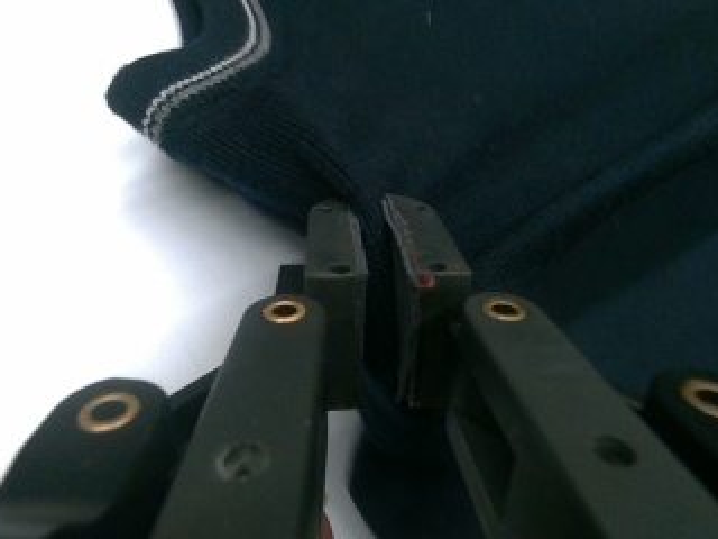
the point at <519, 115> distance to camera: 0.17 meters
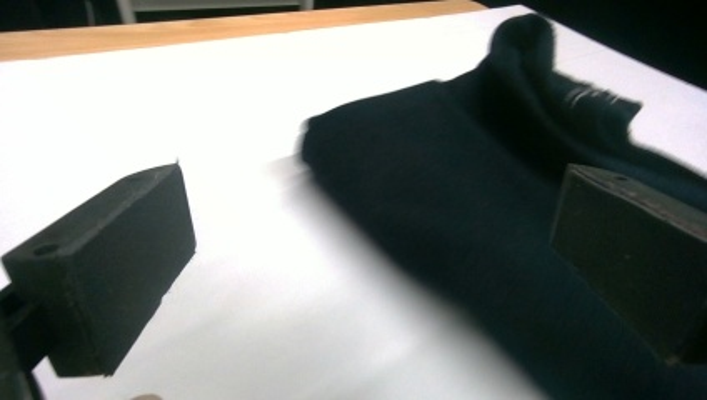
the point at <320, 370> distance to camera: 0.14 meters
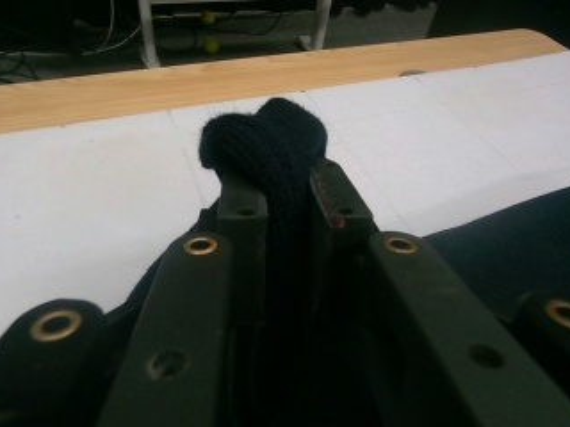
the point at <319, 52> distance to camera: 0.44 meters
